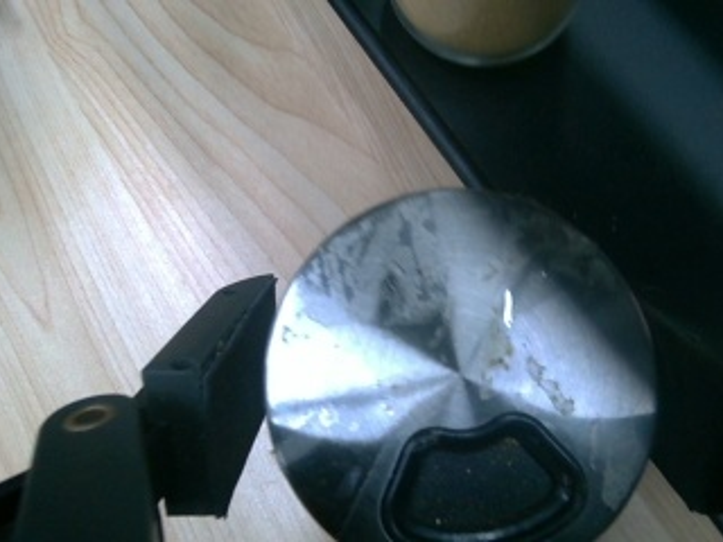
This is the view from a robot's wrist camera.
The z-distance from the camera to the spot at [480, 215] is 0.072 meters.
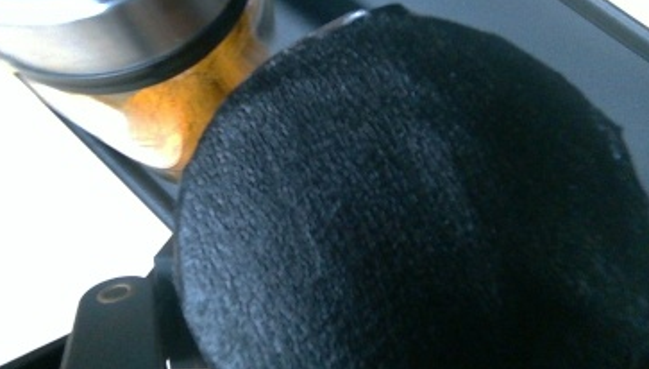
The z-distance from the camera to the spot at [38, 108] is 0.202 meters.
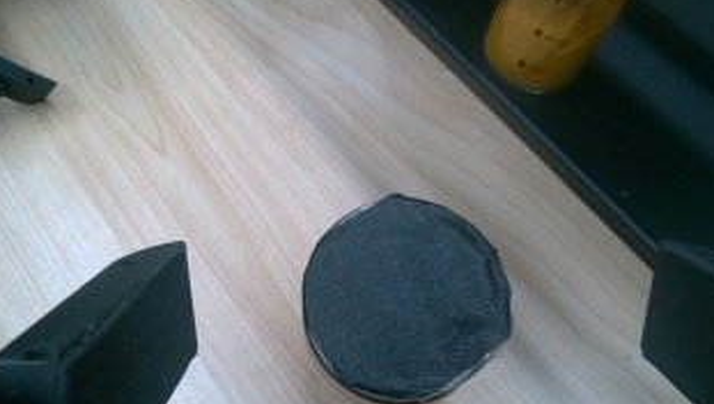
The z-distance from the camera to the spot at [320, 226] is 0.266 meters.
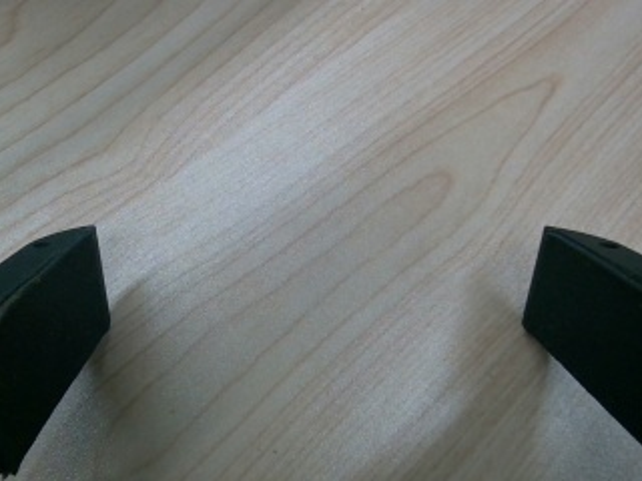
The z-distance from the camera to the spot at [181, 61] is 0.106 meters.
